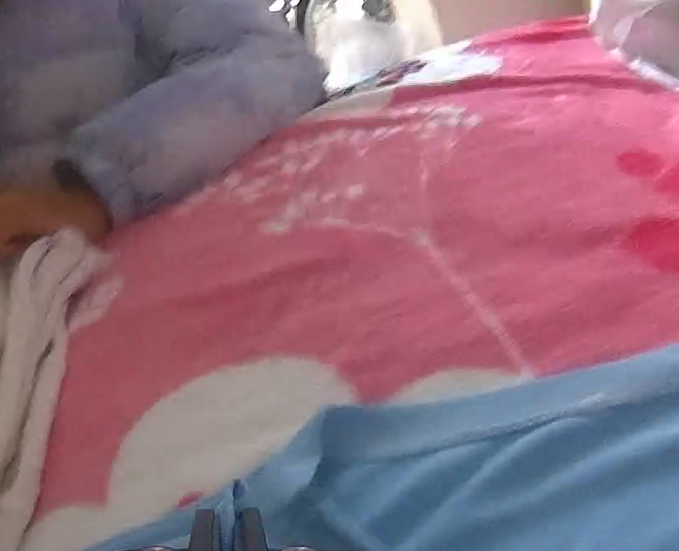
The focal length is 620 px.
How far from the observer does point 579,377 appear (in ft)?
0.656

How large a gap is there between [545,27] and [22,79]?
495 millimetres

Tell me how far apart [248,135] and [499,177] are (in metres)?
0.193

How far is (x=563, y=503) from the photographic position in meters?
0.160

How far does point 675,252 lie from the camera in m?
0.253

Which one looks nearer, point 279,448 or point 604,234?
point 279,448

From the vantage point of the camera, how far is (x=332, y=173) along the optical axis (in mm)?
387

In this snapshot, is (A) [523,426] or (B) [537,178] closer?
(A) [523,426]

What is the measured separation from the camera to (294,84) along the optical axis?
483mm

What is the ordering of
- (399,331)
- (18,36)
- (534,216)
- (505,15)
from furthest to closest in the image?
(505,15) > (18,36) > (534,216) > (399,331)

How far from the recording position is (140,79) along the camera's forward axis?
527 millimetres

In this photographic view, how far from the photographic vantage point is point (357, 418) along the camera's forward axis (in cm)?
20.3

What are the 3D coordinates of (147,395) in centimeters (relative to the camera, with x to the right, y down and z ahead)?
(-8.3, 5.1, 25.5)

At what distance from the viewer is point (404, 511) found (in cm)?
16.9

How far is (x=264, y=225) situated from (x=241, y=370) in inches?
4.72

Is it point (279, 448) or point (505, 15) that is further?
point (505, 15)

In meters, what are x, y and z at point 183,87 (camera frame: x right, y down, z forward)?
(-0.113, -0.146, 0.447)

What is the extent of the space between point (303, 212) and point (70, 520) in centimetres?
21.2

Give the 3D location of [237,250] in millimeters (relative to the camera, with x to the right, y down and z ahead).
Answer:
(-55, -14, 337)

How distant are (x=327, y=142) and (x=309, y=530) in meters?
0.312

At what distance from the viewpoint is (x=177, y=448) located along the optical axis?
224 millimetres

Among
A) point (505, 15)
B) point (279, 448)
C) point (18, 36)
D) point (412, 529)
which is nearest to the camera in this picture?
point (412, 529)

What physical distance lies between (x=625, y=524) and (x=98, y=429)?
0.686ft
